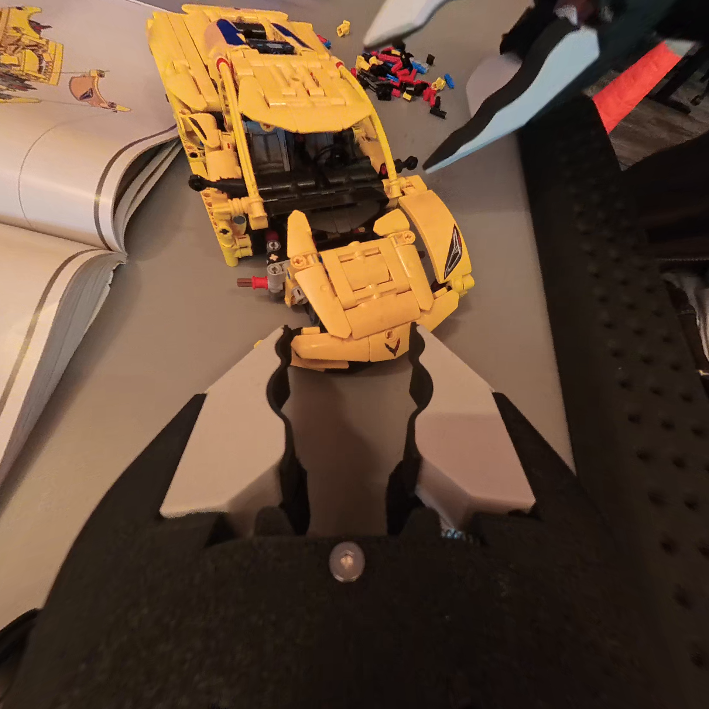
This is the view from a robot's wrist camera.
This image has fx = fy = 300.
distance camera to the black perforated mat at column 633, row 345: 20.0 cm
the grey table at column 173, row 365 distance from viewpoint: 15.2 cm
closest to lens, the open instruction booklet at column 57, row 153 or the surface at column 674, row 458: the open instruction booklet at column 57, row 153
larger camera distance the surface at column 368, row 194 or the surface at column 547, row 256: the surface at column 547, row 256
